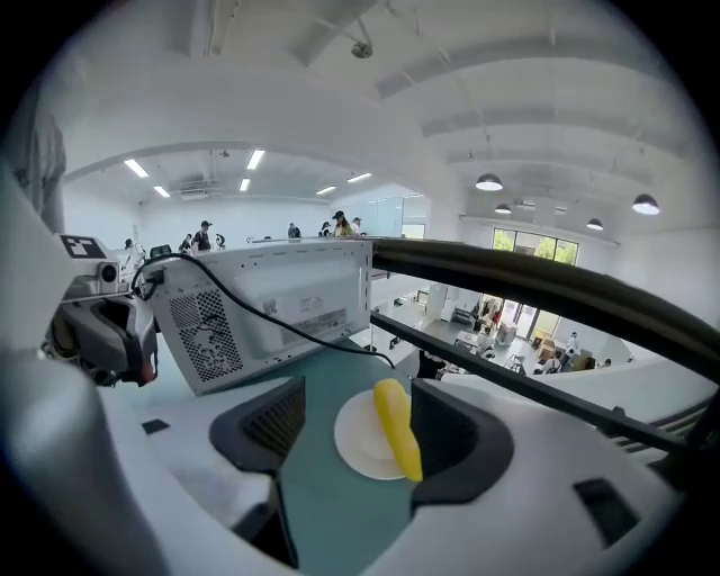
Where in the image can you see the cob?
(396, 428)

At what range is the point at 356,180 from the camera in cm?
463.6

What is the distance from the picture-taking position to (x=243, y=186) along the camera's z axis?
4012 millimetres

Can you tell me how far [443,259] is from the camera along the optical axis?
0.272 meters

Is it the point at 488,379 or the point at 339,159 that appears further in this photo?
the point at 339,159

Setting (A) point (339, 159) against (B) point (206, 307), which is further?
(A) point (339, 159)

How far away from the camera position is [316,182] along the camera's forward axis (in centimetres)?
493.2

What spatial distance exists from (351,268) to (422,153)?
4346 mm

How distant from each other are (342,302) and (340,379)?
0.524 ft

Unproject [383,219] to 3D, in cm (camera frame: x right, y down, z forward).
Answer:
(70.1, -228.2, 503.3)

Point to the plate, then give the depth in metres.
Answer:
[356, 442], 0.197 metres

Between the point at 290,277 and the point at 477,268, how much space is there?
30.0cm

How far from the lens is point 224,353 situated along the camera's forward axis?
0.768 ft

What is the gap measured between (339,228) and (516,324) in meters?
7.161

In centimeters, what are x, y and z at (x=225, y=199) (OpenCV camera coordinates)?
(-433.2, -301.1, 422.8)

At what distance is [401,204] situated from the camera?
15.207ft

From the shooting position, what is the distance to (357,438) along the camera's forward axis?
203 mm

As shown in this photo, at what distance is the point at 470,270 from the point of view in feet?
0.783

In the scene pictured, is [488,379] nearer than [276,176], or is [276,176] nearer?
[488,379]
